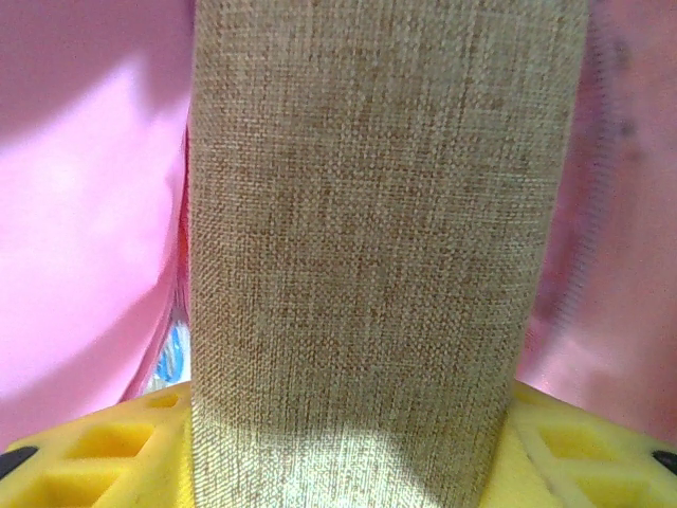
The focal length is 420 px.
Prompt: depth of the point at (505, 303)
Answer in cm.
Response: Approximately 7 cm.

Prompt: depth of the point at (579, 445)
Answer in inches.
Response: Approximately 3 in.

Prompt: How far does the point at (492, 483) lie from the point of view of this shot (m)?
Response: Approximately 0.08 m.

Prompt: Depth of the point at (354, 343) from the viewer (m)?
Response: Approximately 0.07 m.

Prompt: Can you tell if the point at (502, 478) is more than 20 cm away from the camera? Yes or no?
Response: No.

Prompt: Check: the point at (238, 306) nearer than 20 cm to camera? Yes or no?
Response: Yes.

